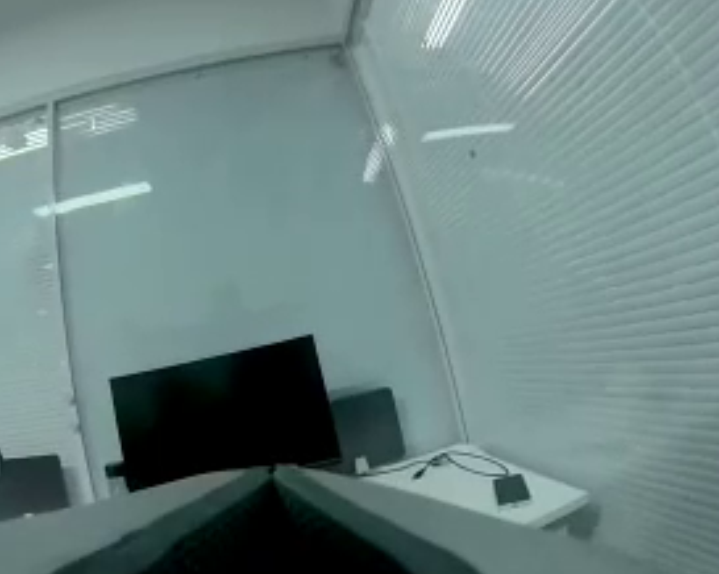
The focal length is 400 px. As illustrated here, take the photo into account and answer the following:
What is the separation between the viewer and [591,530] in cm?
80.5

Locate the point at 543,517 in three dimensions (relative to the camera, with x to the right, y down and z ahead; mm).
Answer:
(381, 454, 728)

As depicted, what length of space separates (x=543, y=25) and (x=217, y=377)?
3.725ft

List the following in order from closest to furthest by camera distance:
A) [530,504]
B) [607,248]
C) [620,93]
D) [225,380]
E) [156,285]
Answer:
[620,93] → [607,248] → [530,504] → [225,380] → [156,285]

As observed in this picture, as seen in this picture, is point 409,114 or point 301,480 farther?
point 409,114

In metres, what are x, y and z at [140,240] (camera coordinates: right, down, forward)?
(-0.749, -0.159, 1.230)

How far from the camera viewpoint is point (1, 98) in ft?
3.786

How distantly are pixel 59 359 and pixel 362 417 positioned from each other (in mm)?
1042

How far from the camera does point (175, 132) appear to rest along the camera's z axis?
4.325 feet

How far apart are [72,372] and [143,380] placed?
34.8 cm

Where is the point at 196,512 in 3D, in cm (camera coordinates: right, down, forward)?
(-3.4, 5.1, 7.7)

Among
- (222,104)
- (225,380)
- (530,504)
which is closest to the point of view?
(530,504)

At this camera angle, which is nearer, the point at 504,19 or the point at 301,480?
the point at 301,480

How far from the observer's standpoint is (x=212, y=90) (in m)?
1.379

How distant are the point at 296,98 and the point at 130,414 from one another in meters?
1.273

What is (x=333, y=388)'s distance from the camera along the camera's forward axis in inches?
50.99

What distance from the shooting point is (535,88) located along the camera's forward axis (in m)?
0.747

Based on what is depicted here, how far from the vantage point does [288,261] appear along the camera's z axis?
1331mm

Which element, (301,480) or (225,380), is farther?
(225,380)

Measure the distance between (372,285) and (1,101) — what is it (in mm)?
1727

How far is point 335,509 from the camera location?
8.4cm

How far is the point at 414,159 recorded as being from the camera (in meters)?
1.324

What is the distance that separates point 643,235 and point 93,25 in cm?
205.5
